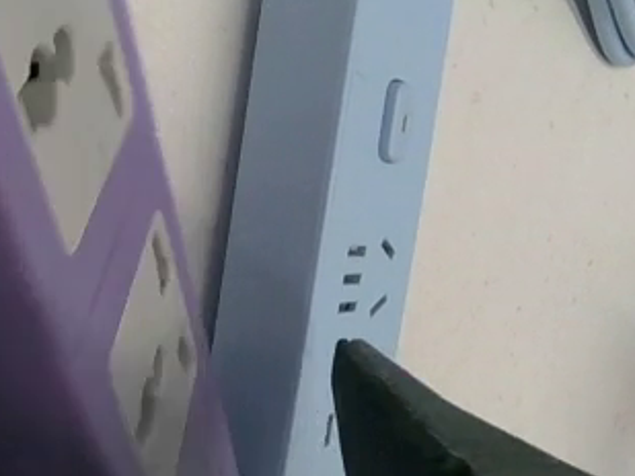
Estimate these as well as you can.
Could you estimate how far pixel <294, 435> is from the camera? Measure in inches. Round it. Digits only. Answer: 7
What's the depth to pixel <416, 93>? Measure in inches. Round it. Digits only. Answer: 7
What distance is there between pixel <247, 218> and pixel <512, 50>? Measure in inches. Round it. Digits only. Answer: 5
Need the closer of pixel <202, 37> and pixel <512, 50> to the camera. Answer: pixel <202, 37>
Estimate the distance from the camera to pixel <338, 329>. Measure in inches. Round it. Digits only. Answer: 7
Report the depth value at pixel <247, 218>. Measure in inches. Round it. Digits only. Answer: 7
What is the distance between the camera and pixel <356, 314>? Measure in inches. Round it. Digits only. Answer: 7
